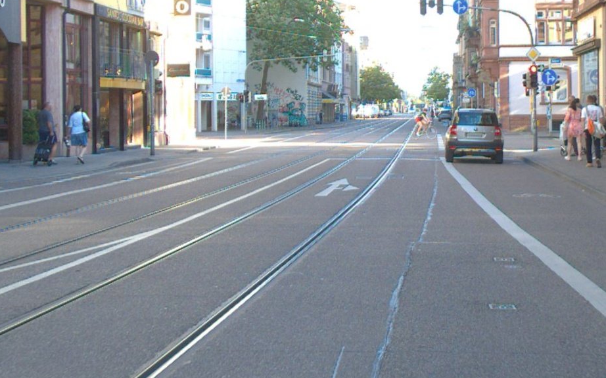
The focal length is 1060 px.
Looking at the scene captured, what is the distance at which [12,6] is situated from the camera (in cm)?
3208

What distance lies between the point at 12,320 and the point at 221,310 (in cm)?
174

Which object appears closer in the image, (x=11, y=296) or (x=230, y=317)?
(x=230, y=317)

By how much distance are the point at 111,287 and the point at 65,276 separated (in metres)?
1.21

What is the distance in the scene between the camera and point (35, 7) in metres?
35.7

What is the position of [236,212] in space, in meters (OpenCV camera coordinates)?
(-1.09, 0.36, 17.84)

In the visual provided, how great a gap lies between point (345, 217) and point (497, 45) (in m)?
59.1

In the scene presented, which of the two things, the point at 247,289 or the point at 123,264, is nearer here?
the point at 247,289

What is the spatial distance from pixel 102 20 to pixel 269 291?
3213cm

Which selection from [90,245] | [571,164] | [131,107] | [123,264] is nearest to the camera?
[123,264]

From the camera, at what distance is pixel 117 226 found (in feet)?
54.7

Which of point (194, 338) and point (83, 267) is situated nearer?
point (194, 338)

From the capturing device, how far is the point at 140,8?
44861 mm

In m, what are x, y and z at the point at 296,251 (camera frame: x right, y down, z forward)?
(-0.07, 0.71, 12.83)

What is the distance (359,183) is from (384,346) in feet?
50.4

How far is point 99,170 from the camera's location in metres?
32.6

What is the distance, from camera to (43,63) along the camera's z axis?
40619mm

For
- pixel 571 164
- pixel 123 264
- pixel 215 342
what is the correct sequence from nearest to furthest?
pixel 215 342 < pixel 123 264 < pixel 571 164

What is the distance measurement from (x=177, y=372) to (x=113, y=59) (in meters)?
37.0

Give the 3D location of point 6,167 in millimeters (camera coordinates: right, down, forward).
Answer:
(-9210, -689, 34218)

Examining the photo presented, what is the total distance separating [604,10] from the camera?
3238 centimetres

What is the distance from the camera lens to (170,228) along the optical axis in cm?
1603

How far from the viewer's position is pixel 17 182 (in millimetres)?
28631
